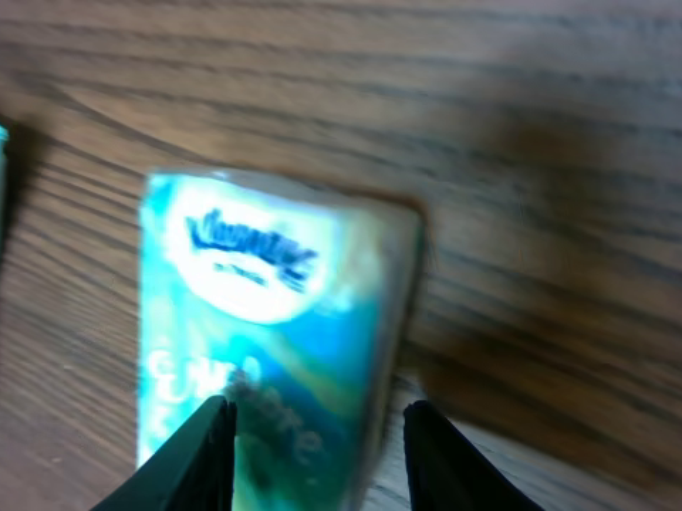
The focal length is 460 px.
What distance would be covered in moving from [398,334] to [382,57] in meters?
0.059

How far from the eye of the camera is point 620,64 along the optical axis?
0.262 feet

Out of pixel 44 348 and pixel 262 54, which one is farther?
pixel 44 348

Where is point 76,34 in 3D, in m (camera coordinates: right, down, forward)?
(-0.072, -0.060, 0.122)

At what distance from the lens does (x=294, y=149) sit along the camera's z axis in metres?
0.105

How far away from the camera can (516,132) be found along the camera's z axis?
88 mm

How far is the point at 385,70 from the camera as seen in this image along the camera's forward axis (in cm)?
9.4

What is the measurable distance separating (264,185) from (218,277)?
0.96 inches

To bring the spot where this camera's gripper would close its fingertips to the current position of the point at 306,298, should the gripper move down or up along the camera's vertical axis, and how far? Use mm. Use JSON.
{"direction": "up", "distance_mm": 26}

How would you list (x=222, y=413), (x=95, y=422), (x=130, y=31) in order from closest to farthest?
1. (x=222, y=413)
2. (x=130, y=31)
3. (x=95, y=422)

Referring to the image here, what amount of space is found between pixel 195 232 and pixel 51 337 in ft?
0.288

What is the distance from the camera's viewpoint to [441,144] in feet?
0.305

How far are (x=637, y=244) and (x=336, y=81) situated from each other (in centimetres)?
6.7

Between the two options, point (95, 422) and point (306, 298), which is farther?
point (95, 422)

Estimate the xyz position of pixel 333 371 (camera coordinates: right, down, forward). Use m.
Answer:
(-0.002, 0.022, 0.089)

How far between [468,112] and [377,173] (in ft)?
0.072

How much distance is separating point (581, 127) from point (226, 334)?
78mm

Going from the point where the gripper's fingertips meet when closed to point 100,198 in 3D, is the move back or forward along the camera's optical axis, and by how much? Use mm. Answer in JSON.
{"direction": "forward", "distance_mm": 33}

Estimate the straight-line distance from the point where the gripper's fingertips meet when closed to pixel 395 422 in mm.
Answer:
20

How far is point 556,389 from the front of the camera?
0.306ft

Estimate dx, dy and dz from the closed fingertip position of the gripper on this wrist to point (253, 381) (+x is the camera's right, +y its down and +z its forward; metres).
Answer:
(-0.016, -0.009, -0.003)

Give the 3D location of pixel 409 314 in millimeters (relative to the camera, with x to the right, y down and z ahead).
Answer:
(15, 13, 102)

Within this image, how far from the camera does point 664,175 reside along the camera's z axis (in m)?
0.080

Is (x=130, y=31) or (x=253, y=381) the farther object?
(x=130, y=31)

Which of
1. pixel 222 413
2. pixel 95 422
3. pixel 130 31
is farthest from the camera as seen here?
pixel 95 422

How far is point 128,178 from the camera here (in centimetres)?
12.4

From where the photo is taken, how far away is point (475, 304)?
9.6 cm
